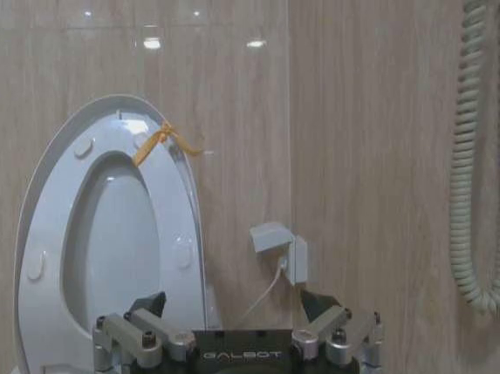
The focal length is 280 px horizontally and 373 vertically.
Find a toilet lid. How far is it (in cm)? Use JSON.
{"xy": [109, 235], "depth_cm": 62.6}
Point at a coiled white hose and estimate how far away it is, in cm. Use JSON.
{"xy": [483, 300], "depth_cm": 27.4}
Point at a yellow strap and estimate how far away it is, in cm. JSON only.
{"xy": [167, 131], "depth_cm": 60.5}
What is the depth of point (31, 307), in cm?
55.5
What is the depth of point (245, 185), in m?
0.94
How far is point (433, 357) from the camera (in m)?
0.37
